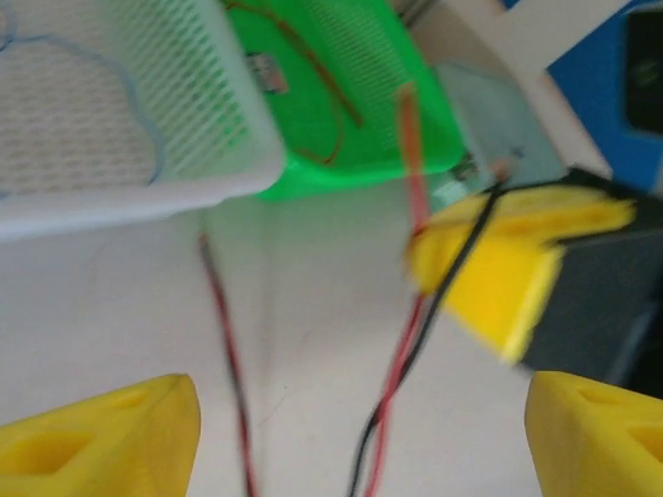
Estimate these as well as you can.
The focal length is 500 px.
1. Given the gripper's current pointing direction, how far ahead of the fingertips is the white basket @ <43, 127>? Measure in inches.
about 10.8 inches
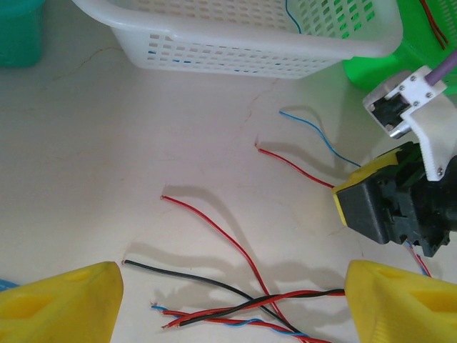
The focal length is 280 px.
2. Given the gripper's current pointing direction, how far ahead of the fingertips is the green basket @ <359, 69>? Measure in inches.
about 10.7 inches
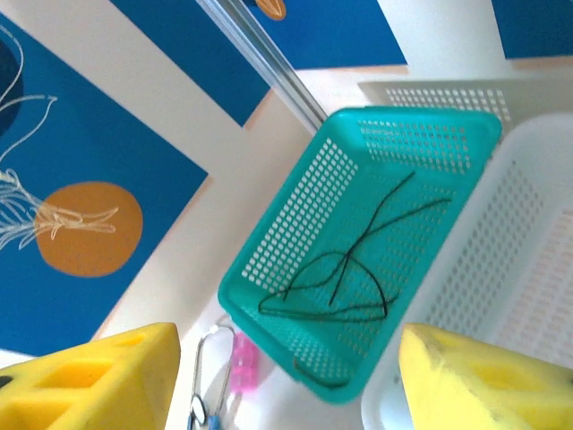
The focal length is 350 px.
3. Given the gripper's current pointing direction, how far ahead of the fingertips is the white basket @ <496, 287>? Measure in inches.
about 8.7 inches
